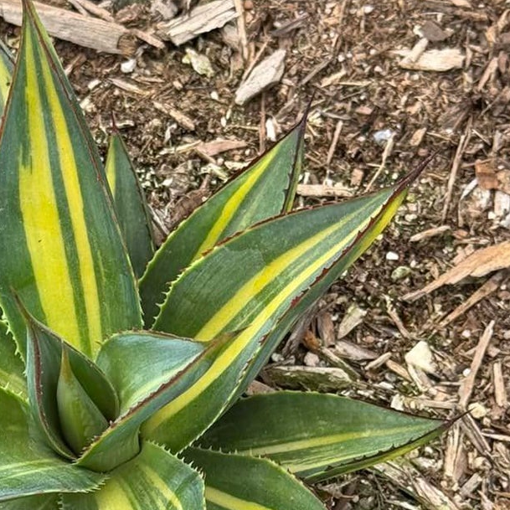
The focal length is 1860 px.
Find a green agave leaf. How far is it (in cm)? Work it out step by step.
Location: (53, 210)
Endpoints: (24, 1), (85, 352)
Size in pixels = sqrt((85 - 24)^2 + (352 - 1)^2) = 356 px
Real size: about 6.7 cm
Distance = focal length * real size / size in pixels = 1860 * 6.7 / 356 = 35.0 cm
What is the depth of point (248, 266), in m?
0.349
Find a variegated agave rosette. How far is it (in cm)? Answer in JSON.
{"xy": [71, 399], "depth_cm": 34.1}
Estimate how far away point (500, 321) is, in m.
0.432
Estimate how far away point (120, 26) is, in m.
0.455
